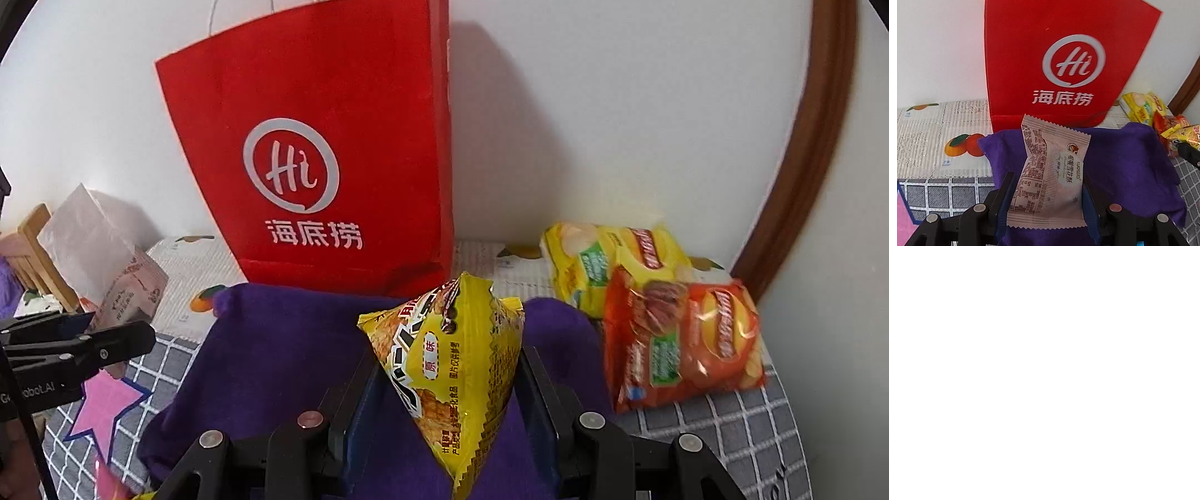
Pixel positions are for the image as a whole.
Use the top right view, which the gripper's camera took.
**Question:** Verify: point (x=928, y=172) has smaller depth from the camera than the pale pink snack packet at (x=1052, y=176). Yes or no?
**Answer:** No.

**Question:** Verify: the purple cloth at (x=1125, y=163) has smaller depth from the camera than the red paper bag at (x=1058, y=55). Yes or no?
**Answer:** No.

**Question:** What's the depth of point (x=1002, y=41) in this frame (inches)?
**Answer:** Looks like 6.4 inches.

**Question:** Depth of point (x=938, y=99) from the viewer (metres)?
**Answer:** Looks like 0.309 metres.

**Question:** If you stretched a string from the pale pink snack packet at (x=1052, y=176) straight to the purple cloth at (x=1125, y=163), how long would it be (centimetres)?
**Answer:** Just about 25.7 centimetres.

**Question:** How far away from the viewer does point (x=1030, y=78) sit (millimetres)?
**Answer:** The depth is 212 millimetres.

